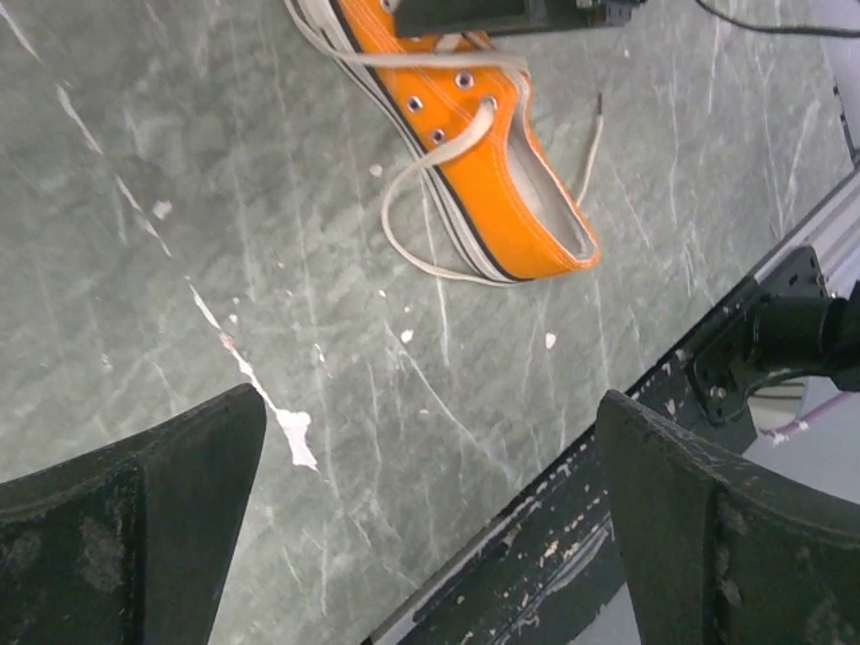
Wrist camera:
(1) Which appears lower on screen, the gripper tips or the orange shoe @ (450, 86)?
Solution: The gripper tips
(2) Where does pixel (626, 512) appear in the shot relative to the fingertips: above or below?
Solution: Below
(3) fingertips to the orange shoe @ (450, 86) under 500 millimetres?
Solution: Yes
